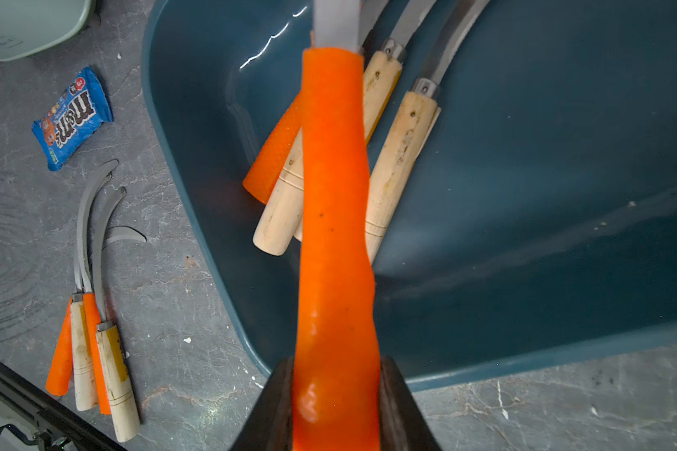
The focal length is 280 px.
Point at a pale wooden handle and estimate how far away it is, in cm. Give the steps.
Position in the image: (114, 369)
Edge pixels: (106, 329), (130, 438)
Apparent span = √((130 − 106)² + (438 − 329)²) = 112 px
True span ≈ 12.7 cm
Distance = focal length × true span / apparent span = 280 × 12.7 / 112 = 31.8 cm
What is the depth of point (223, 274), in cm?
17.6
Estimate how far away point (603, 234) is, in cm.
15.0
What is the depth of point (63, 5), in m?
0.260
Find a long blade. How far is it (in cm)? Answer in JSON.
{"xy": [472, 2], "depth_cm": 15.1}
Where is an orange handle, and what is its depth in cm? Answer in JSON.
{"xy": [337, 355], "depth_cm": 7.3}
